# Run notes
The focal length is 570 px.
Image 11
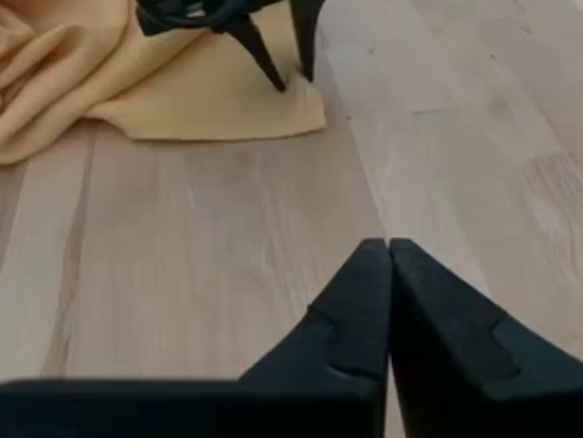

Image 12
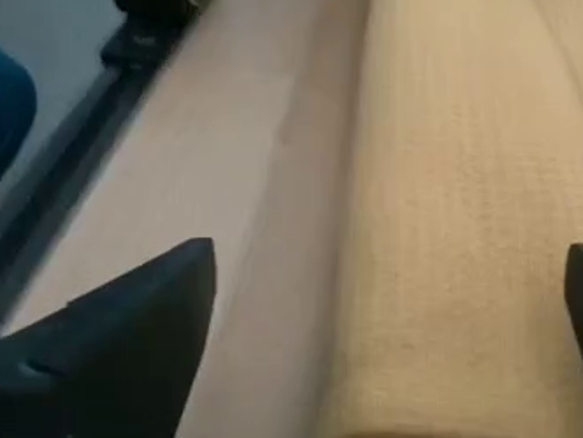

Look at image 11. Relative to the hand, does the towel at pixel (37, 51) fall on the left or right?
Left.
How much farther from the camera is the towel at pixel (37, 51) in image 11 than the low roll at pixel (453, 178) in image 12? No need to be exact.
289 millimeters.
